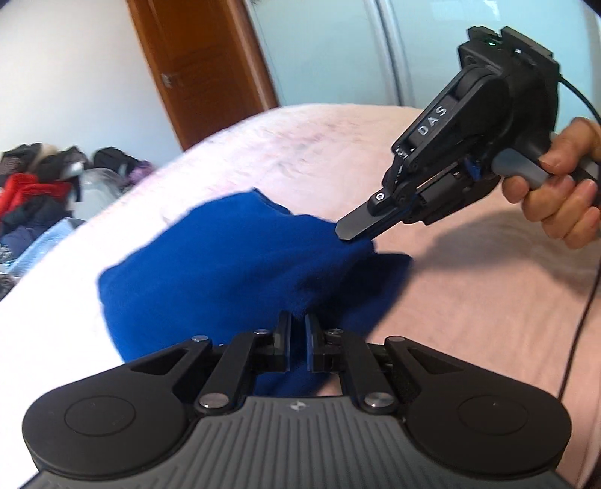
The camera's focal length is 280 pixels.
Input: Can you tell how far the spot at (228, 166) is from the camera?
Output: 0.486 m
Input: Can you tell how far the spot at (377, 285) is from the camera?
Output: 0.179 m
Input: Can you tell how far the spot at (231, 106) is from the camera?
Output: 2.290 m
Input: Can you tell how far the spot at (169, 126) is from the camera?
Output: 2.050 m
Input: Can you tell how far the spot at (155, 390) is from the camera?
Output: 0.058 m
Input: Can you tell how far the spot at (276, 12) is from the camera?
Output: 0.960 m
